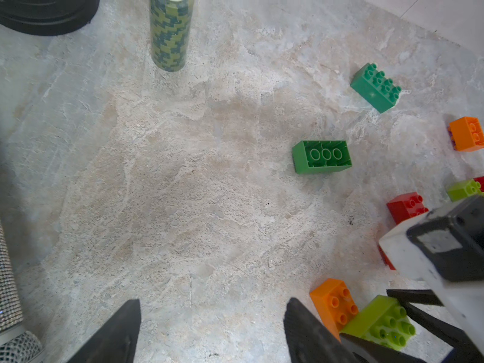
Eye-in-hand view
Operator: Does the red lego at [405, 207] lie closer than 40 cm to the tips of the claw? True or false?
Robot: True
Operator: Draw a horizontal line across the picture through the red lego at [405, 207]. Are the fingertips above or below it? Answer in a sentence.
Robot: The fingertips appear below the red lego at [405, 207] in the picture.
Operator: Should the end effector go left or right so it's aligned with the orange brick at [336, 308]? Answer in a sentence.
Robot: The lateral correction needed for the orange brick at [336, 308] is to the right.
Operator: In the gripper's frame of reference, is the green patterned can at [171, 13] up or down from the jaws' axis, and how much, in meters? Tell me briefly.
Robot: Move 0.135 m up.
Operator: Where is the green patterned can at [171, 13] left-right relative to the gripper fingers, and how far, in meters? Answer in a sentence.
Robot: The lateral offset of the green patterned can at [171, 13] from the gripper fingertips is 0.035 m left.
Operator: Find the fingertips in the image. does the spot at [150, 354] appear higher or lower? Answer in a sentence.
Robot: The spot at [150, 354] is lower in the image.
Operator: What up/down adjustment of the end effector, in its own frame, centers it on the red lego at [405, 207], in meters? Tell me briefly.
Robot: It's 0.040 m down in the gripper's frame.
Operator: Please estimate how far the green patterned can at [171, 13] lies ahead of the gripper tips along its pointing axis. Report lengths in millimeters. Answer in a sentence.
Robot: For the fingertips to be even with the green patterned can at [171, 13], the arm must advance 154 mm.
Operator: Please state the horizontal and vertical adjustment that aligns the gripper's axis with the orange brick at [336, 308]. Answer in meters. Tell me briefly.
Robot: The gripper should go 0.120 m right and 0.096 m down.
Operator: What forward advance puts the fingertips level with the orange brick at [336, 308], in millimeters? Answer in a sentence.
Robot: Along the gripper's pointing direction, the orange brick at [336, 308] lies ahead of the fingertips by 64 mm.
